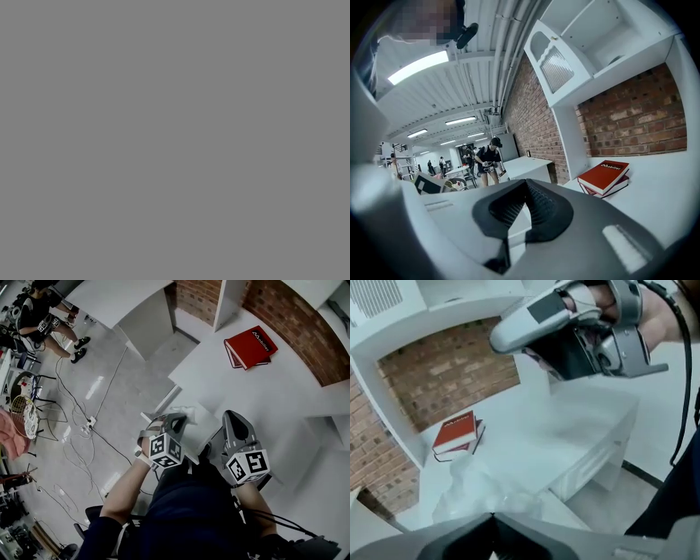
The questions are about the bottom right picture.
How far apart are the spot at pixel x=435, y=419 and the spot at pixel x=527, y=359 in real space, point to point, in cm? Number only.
57.6
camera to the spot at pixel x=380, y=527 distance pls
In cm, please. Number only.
33.5
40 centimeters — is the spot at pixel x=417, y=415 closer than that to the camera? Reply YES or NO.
NO
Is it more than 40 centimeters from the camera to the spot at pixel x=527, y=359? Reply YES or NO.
YES
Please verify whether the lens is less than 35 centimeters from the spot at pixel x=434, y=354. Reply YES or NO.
NO
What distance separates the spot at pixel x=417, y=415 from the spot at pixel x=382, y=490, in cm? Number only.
54.9
